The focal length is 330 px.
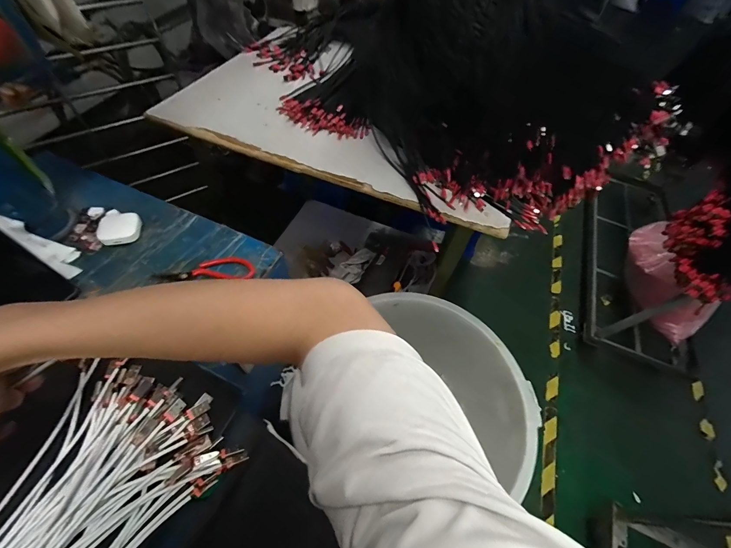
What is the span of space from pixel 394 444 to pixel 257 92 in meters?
1.060

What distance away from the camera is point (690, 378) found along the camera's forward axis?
129.0cm

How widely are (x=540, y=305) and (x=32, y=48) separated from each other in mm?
1695

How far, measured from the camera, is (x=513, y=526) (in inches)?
4.76

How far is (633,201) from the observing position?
1901mm

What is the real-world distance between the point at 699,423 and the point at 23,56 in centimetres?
208.5

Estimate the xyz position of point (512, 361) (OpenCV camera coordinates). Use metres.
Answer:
(0.343, 0.203, 0.770)

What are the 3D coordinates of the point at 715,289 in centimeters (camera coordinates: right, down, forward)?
(97.4, 4.2, 91.0)

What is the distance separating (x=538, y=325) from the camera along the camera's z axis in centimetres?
146.9

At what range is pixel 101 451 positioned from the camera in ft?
1.079

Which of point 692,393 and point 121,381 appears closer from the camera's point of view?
point 121,381

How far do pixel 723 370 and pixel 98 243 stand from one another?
1.927 m

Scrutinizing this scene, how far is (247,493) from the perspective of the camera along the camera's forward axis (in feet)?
1.614

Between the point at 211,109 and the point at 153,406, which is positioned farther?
the point at 211,109

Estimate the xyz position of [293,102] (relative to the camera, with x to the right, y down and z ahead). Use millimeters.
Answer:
(-170, -407, 780)

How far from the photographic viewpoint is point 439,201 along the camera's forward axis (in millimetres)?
643

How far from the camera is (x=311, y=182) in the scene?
5.260 feet

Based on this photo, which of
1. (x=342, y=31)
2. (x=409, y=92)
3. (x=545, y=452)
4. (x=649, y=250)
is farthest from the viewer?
(x=649, y=250)

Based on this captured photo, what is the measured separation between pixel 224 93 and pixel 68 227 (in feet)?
1.998

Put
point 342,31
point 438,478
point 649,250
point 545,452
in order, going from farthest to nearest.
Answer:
point 649,250
point 545,452
point 342,31
point 438,478

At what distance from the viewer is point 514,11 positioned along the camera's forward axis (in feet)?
1.724

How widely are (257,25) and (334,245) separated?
0.775 m

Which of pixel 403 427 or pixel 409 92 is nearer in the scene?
pixel 403 427
